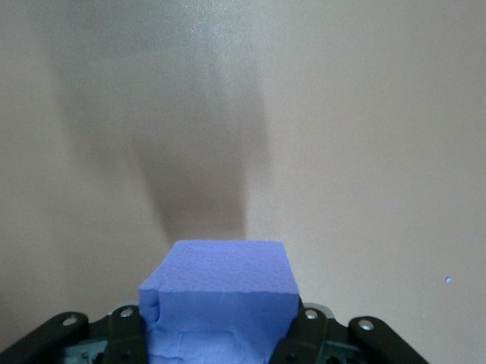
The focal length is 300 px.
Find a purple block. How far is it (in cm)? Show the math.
Position in the image: (220, 301)
Opposite edges: (140, 302), (298, 302)
Size in pixels = 298 - 140 = 158 px
Real size ~ 5.9 cm
Depth = focal length * real size / size in pixels = 300 * 5.9 / 158 = 11.2 cm
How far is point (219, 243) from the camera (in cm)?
15.7
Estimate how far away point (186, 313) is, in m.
0.11
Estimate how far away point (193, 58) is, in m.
0.21
